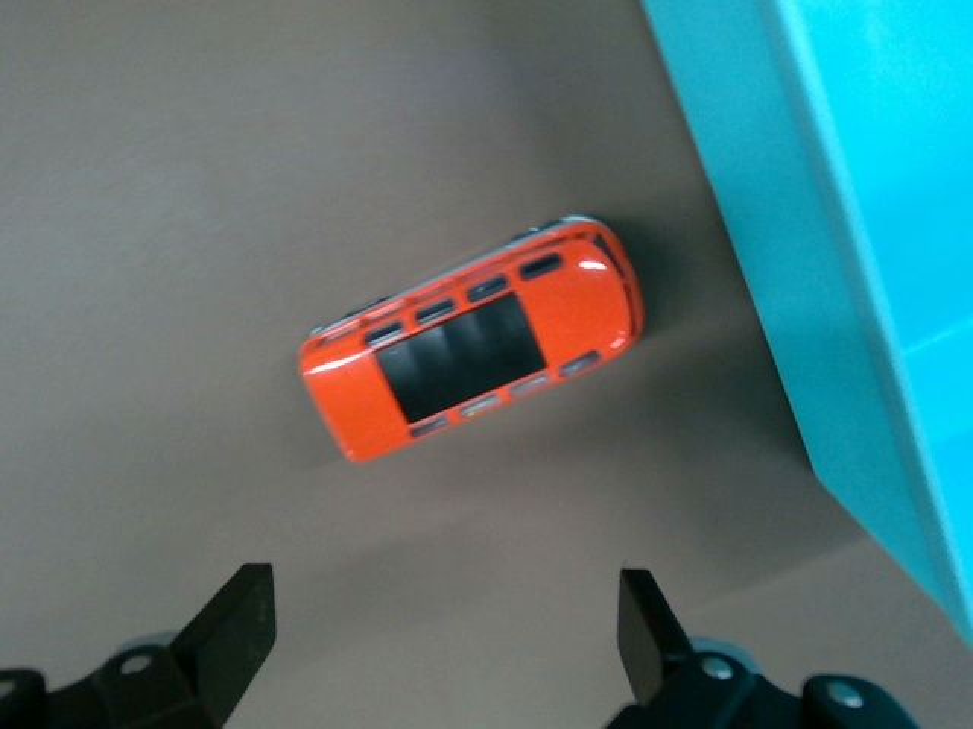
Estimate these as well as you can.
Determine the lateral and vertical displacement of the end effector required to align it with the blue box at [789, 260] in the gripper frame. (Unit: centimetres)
10.3 cm to the right; 9.0 cm up.
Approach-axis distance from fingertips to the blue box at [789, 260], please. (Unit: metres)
0.025 m.
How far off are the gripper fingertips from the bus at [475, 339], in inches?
2.9 in.
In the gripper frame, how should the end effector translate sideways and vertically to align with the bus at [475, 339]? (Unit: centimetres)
0.6 cm to the right; 6.5 cm up.
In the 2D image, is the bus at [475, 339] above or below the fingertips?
Above.
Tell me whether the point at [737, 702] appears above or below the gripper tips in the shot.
Below.
